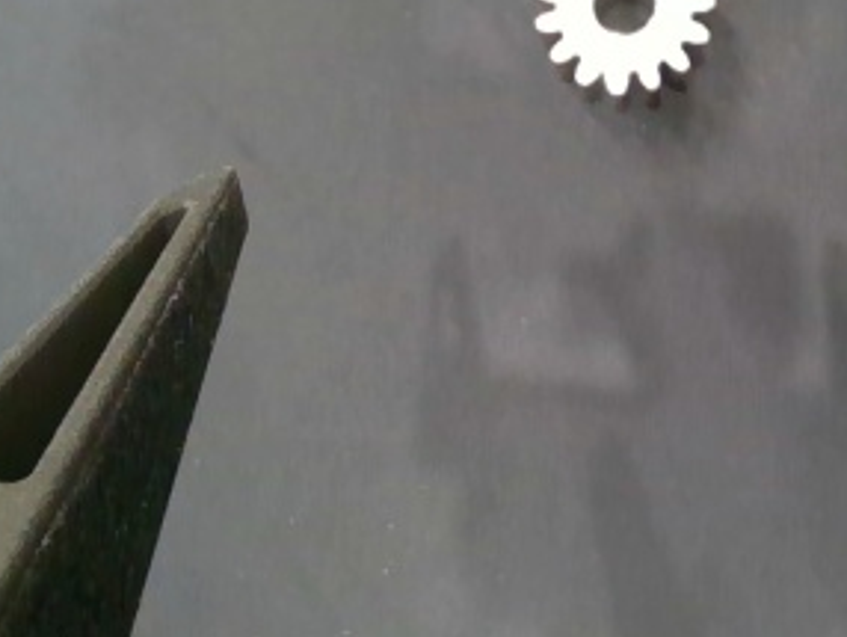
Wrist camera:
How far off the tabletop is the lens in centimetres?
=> 25.4
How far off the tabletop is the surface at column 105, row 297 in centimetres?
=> 16.1
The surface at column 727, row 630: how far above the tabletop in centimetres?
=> 0.0
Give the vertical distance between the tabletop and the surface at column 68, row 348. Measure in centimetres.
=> 16.7
